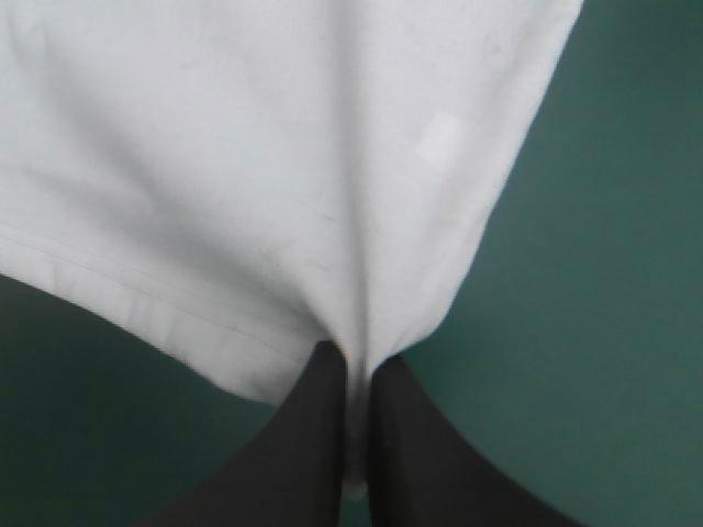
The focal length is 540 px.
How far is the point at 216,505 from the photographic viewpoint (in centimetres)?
6.2

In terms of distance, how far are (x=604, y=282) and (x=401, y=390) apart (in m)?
0.179

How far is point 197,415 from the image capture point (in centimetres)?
24.2

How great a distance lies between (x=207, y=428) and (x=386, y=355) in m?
0.163

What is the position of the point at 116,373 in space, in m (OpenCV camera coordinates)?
(-0.104, 0.061, 0.245)

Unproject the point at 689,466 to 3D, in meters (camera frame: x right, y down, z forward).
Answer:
(0.145, 0.098, 0.235)

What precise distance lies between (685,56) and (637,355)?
13.6 centimetres

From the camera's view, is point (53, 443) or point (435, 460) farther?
point (53, 443)

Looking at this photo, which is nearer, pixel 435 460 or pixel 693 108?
pixel 435 460

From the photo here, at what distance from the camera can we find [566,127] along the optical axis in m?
0.246

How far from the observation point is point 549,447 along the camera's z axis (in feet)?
0.780

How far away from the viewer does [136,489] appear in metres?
0.241

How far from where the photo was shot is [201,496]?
2.52 inches

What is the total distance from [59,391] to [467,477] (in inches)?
9.07

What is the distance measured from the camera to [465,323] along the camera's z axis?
24.2 centimetres

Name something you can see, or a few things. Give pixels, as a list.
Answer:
- T-shirt (219, 165)
- small pale square (444, 141)

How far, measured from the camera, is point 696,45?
24.7 centimetres
